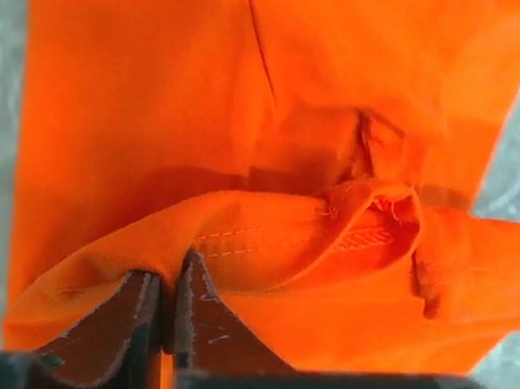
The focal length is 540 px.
(1) teleop check: sideways distance from claw to the orange cloth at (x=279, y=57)? [centimetres]
Solution: right: 3.3 cm
(2) How far forward must the end effector still travel before its fingertips draw level with the orange cloth? [centimetres]
Solution: 7.5 cm
